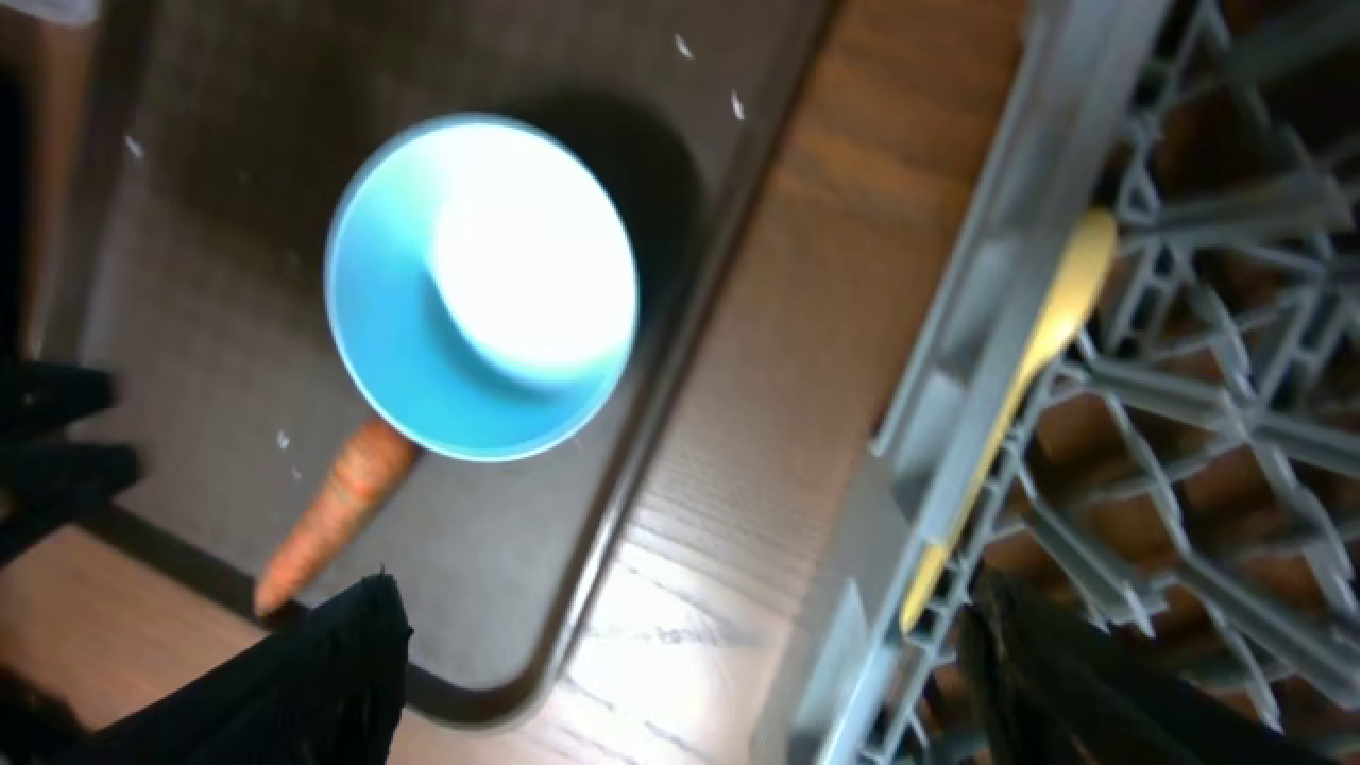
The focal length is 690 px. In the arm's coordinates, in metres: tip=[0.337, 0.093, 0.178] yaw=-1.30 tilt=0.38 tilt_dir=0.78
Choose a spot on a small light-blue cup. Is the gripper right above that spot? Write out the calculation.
Small light-blue cup: at (483, 417)
Spot straight below the gripper: (765, 421)
Error right in the image: about -0.113 m
Error up in the image: about 0.000 m
Image right, in the arm's axes = (cos(yaw), sin(yaw)) = (cos(-1.30), sin(-1.30)) = (0.267, -0.964)
Image up, in the arm's axes = (-sin(yaw), cos(yaw)) = (0.964, 0.267)
Move = error right * image right + error up * image up = -0.113 * (0.267, -0.964) + 0.000 * (0.964, 0.267) = (-0.030, 0.109) m
Goal = tip + move = (0.337, 0.093) + (-0.030, 0.109) = (0.307, 0.202) m
Distance to move = sqrt((-0.030)^2 + 0.109^2) = 0.113 m
Lined up (within 0.02 m)? 0.113 >= 0.02, so no
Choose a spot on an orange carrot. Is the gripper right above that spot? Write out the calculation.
Orange carrot: at (375, 460)
Spot straight below the gripper: (765, 421)
Error right in the image: about -0.159 m
Error up in the image: about -0.018 m
Image right, in the arm's axes = (cos(yaw), sin(yaw)) = (cos(-1.30), sin(-1.30)) = (0.267, -0.964)
Image up, in the arm's axes = (-sin(yaw), cos(yaw)) = (0.964, 0.267)
Move = error right * image right + error up * image up = -0.159 * (0.267, -0.964) + (-0.018) * (0.964, 0.267) = (-0.060, 0.148) m
Goal = tip + move = (0.337, 0.093) + (-0.060, 0.148) = (0.277, 0.241) m
Distance to move = sqrt((-0.060)^2 + 0.148^2) = 0.160 m
Lined up (within 0.02 m)? 0.160 >= 0.02, so no
